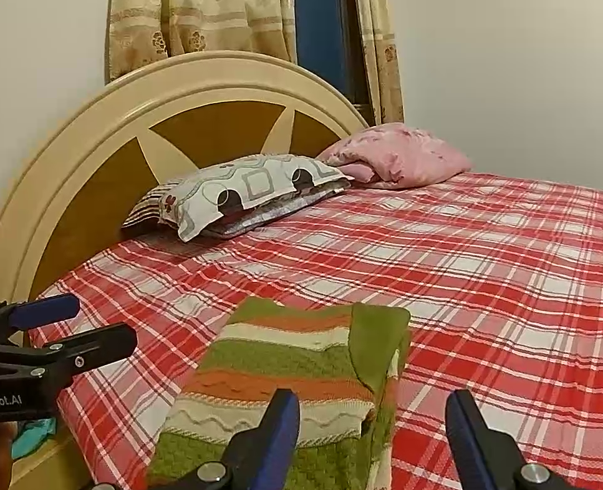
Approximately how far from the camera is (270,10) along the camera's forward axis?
134.8cm

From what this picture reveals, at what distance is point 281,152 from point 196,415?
1.265 metres

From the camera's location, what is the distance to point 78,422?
41.9cm

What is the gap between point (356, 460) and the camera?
0.235 metres

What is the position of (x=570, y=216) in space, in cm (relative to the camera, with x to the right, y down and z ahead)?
(68.5, -9.7, 81.2)

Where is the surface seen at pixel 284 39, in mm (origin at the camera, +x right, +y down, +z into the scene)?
(-101, -844, 1419)

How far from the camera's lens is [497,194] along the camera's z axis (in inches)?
42.87

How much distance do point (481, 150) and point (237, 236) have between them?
5.260 feet

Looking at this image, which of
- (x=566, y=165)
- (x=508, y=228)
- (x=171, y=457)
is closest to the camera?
(x=171, y=457)

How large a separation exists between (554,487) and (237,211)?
900 mm

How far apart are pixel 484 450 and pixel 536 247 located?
0.701 m

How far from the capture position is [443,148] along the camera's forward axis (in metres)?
1.485

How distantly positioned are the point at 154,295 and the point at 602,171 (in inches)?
84.80

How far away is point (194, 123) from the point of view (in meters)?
1.174

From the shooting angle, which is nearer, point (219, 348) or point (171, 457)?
point (171, 457)

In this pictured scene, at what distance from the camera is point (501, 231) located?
2.483ft

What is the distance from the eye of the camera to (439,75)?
1.925m

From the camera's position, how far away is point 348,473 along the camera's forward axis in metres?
0.229

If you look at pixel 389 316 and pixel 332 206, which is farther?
pixel 332 206

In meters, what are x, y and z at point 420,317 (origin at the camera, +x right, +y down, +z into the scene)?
(0.155, 0.094, 0.478)

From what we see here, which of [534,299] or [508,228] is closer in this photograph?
[534,299]

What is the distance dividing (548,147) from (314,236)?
5.415 feet

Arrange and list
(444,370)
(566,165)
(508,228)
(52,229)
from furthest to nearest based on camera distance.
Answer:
(566,165), (52,229), (508,228), (444,370)
